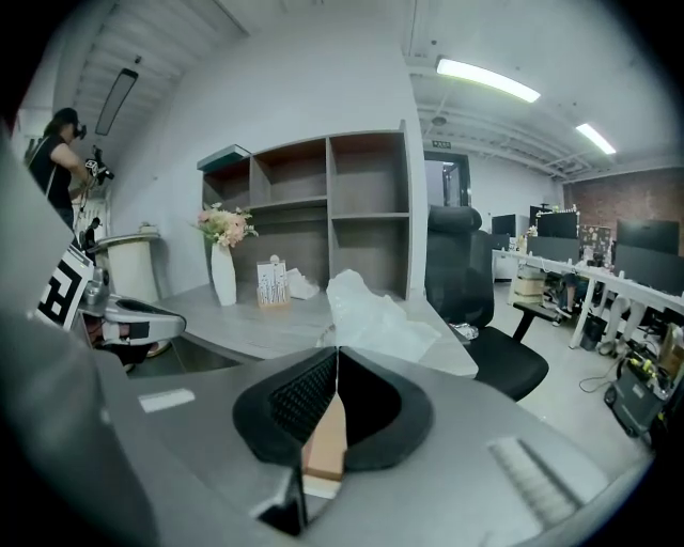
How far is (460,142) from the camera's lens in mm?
2016

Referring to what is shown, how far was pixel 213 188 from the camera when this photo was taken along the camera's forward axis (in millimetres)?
639

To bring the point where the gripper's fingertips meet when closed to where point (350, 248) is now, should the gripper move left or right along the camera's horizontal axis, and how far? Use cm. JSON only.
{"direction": "right", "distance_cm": 4.5}

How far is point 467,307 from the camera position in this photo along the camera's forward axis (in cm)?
75.9

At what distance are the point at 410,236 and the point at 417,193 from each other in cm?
20.0

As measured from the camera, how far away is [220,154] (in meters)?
0.47

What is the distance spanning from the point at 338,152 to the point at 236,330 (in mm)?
673

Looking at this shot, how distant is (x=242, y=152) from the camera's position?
498 millimetres

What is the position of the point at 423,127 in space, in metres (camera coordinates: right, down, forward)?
(1.363, -2.320, 1.972)

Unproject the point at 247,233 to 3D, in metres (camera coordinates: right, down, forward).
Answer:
(-0.306, -0.118, 0.486)

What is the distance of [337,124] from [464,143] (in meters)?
3.10

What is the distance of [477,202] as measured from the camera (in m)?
2.41

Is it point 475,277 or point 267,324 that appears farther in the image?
point 475,277

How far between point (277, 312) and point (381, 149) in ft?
2.18

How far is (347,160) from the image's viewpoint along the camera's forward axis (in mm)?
568

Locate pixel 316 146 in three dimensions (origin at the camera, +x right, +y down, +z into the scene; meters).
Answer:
(-0.085, -0.443, 0.503)

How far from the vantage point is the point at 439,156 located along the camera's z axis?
255.4 cm

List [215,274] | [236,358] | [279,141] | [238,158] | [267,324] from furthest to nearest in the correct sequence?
[279,141] > [238,158] > [215,274] > [267,324] > [236,358]

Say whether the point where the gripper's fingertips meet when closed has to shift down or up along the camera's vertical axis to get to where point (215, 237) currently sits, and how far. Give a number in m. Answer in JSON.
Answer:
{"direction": "up", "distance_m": 0.147}

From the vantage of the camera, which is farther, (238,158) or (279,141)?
(279,141)

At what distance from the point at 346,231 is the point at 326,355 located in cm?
56.9

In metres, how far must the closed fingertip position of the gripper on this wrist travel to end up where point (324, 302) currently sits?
0.41

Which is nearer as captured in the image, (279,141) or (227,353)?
(227,353)

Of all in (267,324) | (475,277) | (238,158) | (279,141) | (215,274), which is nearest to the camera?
(267,324)

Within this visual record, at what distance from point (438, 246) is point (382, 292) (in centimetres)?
50.9

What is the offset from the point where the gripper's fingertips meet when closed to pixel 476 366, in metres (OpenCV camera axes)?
(0.233, 0.110, 0.092)

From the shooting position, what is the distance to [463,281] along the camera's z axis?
0.77 m
